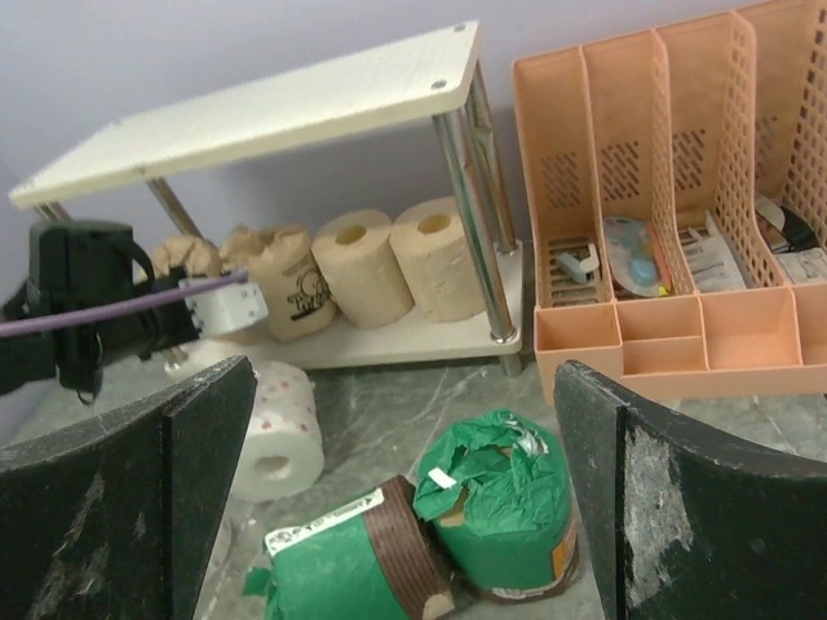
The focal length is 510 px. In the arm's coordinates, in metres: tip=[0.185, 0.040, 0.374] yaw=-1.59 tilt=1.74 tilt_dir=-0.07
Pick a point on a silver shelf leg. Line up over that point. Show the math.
Silver shelf leg: at (452, 125)
Going straight down, the gripper lands: below the image
Offset right in the image: about 0.012 m
Offset up in the image: about 0.306 m
Image right, in the arm's axes = (cos(yaw), sin(yaw)) = (cos(-1.59), sin(-1.59)) = (-0.019, -1.000)
Image up, in the arm's axes = (-sin(yaw), cos(yaw)) = (1.000, -0.019)
Move = offset right * image right + offset up * image up = 0.012 * (-0.019, -1.000) + 0.306 * (1.000, -0.019) = (0.306, -0.018) m
Target = tip + move = (0.185, 0.040) + (0.306, -0.018) = (0.491, 0.022) m
Distance to move = sqrt(0.306^2 + (-0.018)^2) = 0.307 m
Lined up to begin with (within 0.02 m)? 0.307 >= 0.02, so no
